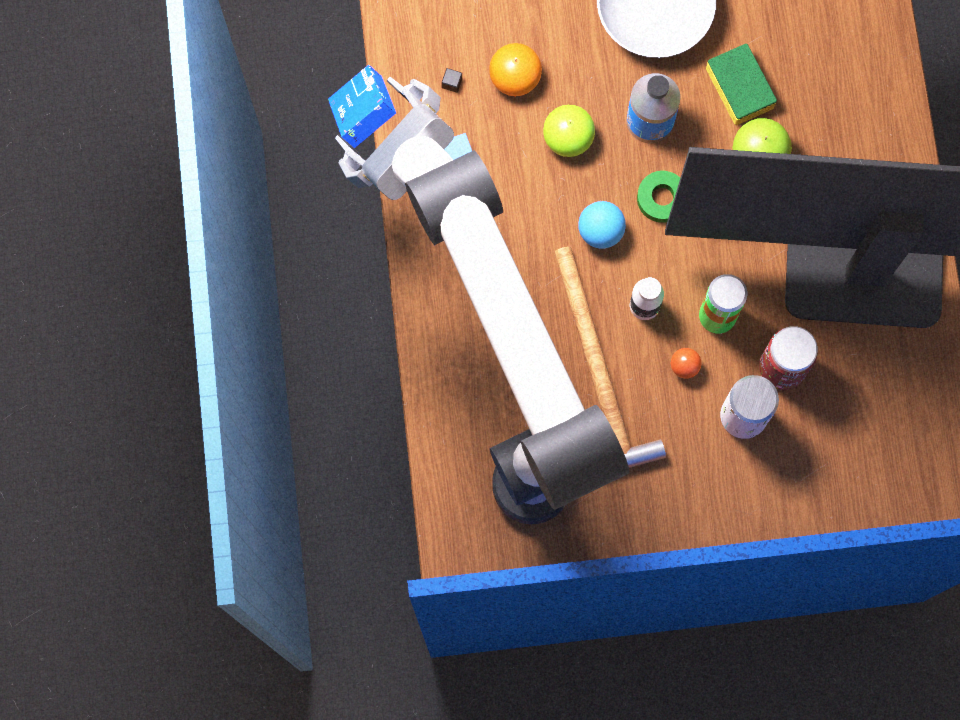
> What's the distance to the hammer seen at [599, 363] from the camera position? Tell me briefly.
Estimated at 9.5 feet.
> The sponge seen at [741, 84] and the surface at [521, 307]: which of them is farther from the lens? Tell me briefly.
The sponge seen at [741, 84] is further away.
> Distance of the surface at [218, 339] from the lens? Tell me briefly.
Roughly 8.3 feet from the viewpoint.
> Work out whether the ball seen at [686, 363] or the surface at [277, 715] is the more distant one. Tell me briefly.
The surface at [277, 715] is deeper.
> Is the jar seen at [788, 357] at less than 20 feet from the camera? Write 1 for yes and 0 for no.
1
